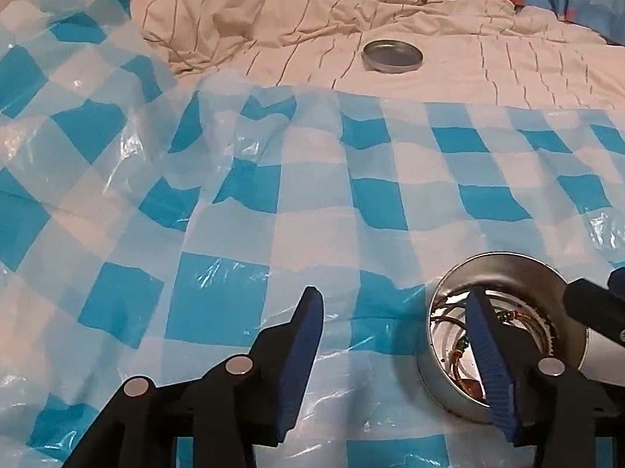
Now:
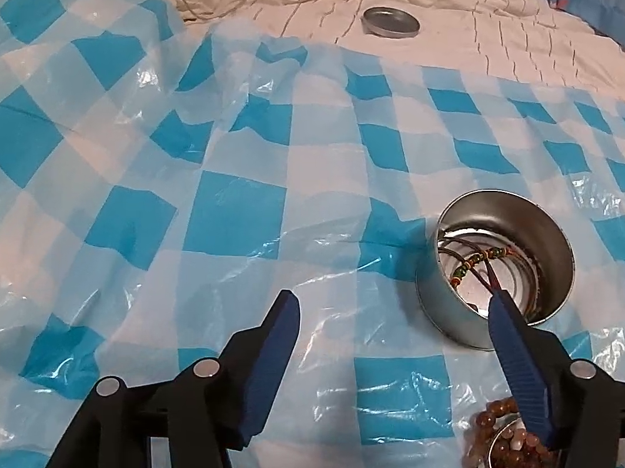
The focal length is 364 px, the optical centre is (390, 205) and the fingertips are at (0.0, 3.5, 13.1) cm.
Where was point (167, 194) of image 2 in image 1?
[156, 269]
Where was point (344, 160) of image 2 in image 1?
[334, 227]
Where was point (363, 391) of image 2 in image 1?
out of view
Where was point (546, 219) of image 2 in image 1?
[557, 277]
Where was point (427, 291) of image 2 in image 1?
[426, 365]
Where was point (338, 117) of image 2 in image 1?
[330, 176]
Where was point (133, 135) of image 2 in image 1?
[121, 207]
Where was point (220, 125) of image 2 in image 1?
[204, 196]
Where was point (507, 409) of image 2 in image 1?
out of view
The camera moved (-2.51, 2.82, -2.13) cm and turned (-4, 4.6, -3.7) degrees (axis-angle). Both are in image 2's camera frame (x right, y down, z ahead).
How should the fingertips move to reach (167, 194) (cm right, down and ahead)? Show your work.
Same point in image 1: (156, 269)
Lens distortion: too large to triangulate
Depth ~ 22.7 cm
Right of the camera ~ -16.2 cm
Down from the camera ~ -0.8 cm
From the fingertips = (right, down, depth) - fingertips = (-16.2, -0.8, 22.7) - (0.0, 3.5, 13.1) = (-16.2, -4.3, 9.6) cm
Between the fingers? no
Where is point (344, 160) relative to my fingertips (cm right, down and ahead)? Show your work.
Same point in image 1: (334, 227)
Lens distortion: small
With the camera's turn undone = (334, 227) rotated by (4, -4.6, 3.7) degrees = (303, 197)
Parallax in x = 303 - 344 = -41 px
Pixels from centre = 303 - 390 = -87 px
Depth = (focal length * move right - pixels from centre * move ahead) / parallax = (364 * (-2.51) - (-87) * (-2.13)) / (-41) = (-913.64 - 185.31) / (-41) = -1098.95 / (-41) = 26.8 cm
Right of the camera = (x - centre x) * depth / focal length = (344 - 390) * 26.8 / 364 = -3.4 cm
Down from the camera = (y - centre y) * depth / focal length = (160 - 205) * 26.8 / 364 = -3.3 cm
From the fingertips = (right, down, depth) - fingertips = (-3.4, -3.3, 26.8) - (0.0, 3.5, 13.1) = (-3.4, -6.8, 13.7) cm
Between the fingers? no
